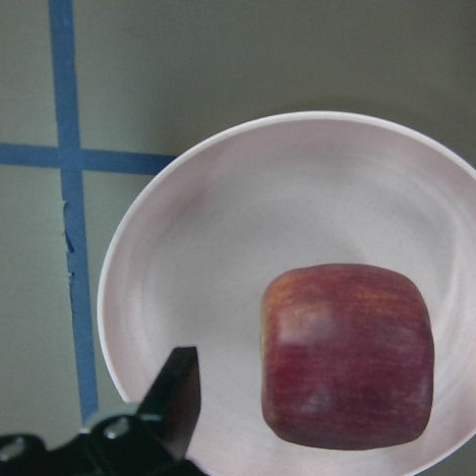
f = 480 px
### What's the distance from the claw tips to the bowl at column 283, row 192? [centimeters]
8.5

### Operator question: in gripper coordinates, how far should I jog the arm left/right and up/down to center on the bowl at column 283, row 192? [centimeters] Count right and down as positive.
(-2.3, -4.8)

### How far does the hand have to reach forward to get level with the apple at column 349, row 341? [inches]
0.3

